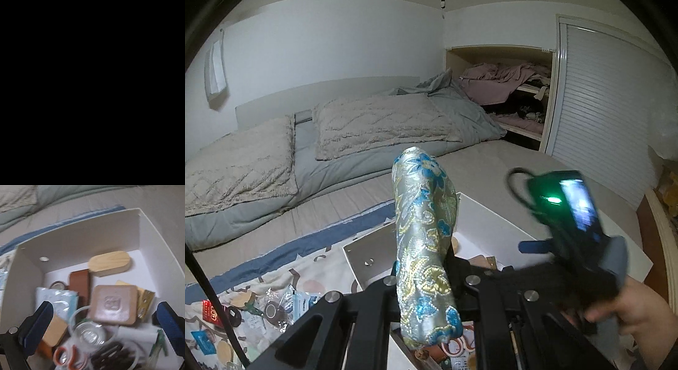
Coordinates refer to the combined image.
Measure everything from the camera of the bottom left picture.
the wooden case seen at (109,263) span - 0.088 m
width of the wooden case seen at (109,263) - 0.045 m
